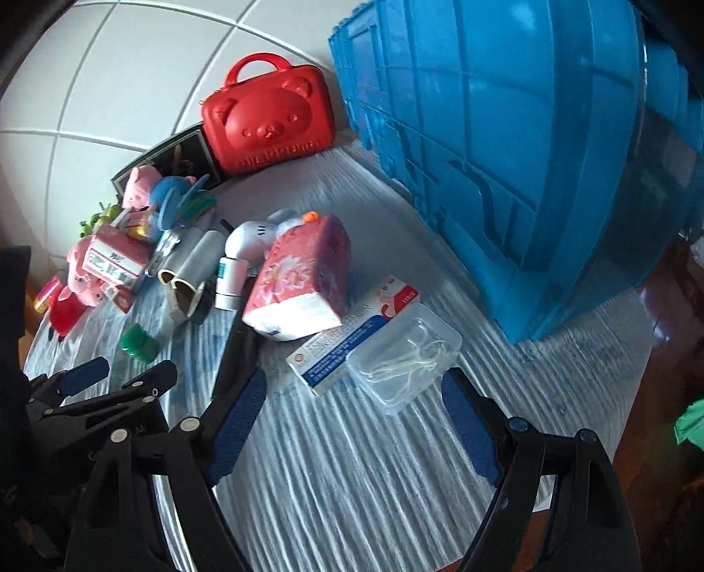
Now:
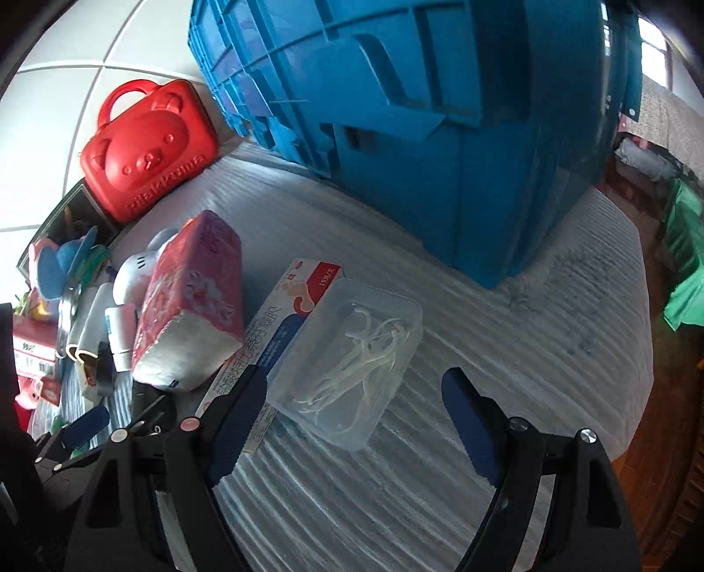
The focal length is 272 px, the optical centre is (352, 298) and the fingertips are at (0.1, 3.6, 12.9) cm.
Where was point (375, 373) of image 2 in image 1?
[418, 371]
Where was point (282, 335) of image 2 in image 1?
[368, 326]
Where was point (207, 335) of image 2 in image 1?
[322, 312]
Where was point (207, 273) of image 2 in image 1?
[331, 269]
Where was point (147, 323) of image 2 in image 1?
[274, 287]
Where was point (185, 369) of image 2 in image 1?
[290, 326]
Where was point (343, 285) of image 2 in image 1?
[417, 307]
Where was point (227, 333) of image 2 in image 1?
[335, 314]
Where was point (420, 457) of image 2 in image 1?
[427, 437]
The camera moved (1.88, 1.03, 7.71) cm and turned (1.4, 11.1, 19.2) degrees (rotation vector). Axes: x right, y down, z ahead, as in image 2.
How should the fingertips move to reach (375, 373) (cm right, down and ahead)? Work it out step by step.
In image 1: (418, 371)
Lens distortion: small
Without the rotation = (418, 371) rotated by (-1.4, -11.1, -19.2) degrees = (386, 359)
Parallax in y = 359 - 373 = -14 px
Pixels from centre = 359 - 298 = 61 px
Depth = (focal length * move down - pixels from centre * move ahead) / parallax = (272 * 1.03 - 61 * 7.71) / (-14) = (280.16 - 470.31) / (-14) = -190.15 / (-14) = 13.6 cm
Right of the camera: about 1.2 cm
Down from the camera: about 3.9 cm
Offset = (right, down, depth) - fingertips = (1.2, 3.9, 13.6) - (0.1, 3.6, 12.9) = (1.1, 0.3, 0.7) cm
Would the fingertips close on that exact spot? maybe
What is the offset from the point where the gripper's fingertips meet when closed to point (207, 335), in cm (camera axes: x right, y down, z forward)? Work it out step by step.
In image 1: (322, 312)
Lens distortion: too large to triangulate
Depth: about 12.4 cm
Right of the camera: about -7.4 cm
Down from the camera: about 1.9 cm
Offset = (right, down, depth) - fingertips = (-7.4, 1.9, 12.4) - (0.1, 3.6, 12.9) = (-7.5, -1.7, -0.5) cm
Would the fingertips close on that exact spot? no
